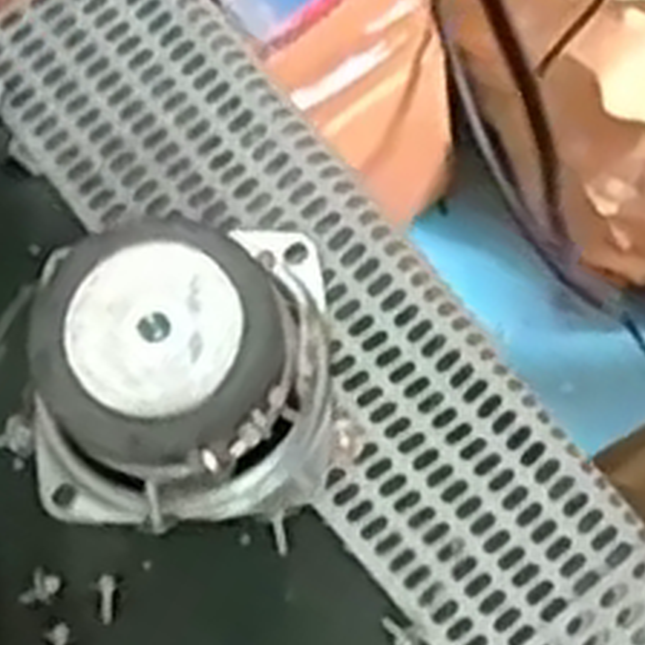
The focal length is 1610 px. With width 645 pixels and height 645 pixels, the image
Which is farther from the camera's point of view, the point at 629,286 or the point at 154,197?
the point at 629,286

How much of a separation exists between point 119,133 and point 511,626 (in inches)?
4.95

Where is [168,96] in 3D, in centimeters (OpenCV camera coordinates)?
(-3.1, -4.6, 32.9)

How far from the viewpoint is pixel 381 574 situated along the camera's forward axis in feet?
0.965

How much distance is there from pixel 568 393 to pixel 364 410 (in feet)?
2.469

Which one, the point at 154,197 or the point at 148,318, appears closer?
the point at 148,318

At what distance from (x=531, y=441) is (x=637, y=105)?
67.2 cm

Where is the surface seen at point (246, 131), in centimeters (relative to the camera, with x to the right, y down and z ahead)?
(-1.5, -3.8, 32.5)

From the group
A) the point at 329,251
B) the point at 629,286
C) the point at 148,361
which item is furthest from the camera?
the point at 629,286

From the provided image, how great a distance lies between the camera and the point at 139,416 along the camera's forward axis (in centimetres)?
27.8

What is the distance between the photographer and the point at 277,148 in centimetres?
32.3

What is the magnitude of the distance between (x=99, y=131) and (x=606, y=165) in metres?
0.672

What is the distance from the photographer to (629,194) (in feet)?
3.175

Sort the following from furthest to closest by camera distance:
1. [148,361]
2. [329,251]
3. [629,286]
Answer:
1. [629,286]
2. [329,251]
3. [148,361]

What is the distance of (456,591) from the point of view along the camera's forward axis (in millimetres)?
292

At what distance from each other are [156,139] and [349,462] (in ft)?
0.256

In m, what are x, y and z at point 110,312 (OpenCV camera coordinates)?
(-0.037, -0.002, 0.286)

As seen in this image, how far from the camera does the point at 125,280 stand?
288 mm

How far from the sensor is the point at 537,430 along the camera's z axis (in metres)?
0.298

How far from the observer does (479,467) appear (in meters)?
0.299

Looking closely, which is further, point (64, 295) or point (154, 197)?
point (154, 197)

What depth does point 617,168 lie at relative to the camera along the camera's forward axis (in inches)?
37.81
